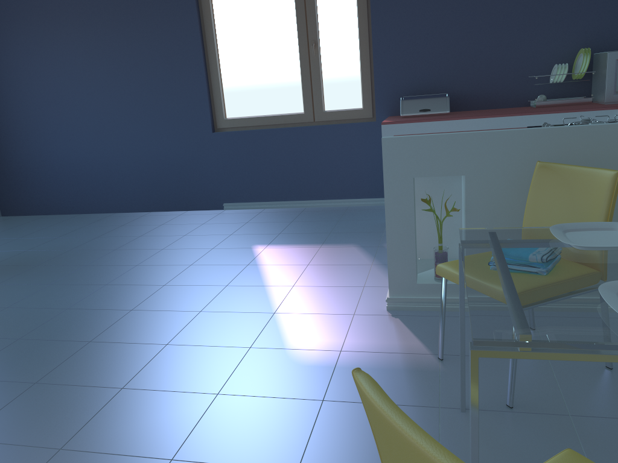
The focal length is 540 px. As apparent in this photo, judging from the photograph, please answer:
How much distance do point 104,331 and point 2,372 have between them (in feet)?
1.47

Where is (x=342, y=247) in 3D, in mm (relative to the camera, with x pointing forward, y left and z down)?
(3533, -221, 106)

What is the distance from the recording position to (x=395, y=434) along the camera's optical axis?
1.84 feet

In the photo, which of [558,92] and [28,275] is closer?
[28,275]

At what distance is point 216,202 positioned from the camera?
16.4 ft

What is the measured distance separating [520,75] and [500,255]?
10.7 ft

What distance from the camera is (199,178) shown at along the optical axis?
16.3 feet

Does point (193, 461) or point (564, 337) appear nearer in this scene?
point (564, 337)

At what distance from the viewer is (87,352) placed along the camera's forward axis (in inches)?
91.9

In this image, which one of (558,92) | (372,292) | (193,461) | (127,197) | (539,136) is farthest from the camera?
(127,197)

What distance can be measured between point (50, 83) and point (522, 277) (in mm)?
5065

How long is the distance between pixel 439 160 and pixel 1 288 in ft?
8.96

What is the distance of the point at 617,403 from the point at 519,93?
302 centimetres

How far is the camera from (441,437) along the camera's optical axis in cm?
159

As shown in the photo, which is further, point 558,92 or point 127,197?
point 127,197

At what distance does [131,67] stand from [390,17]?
2.33 meters

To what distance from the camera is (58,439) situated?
1741 millimetres

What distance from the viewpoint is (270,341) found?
7.53 ft

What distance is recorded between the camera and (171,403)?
1.90m

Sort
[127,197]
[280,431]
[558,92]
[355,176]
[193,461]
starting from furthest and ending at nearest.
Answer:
[127,197]
[355,176]
[558,92]
[280,431]
[193,461]

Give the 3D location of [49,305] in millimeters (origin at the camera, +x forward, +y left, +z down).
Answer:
(2945, 1430, 407)

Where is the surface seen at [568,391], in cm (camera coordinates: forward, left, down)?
(176, -85, 53)

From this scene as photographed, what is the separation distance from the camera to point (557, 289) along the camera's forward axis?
3.64 ft
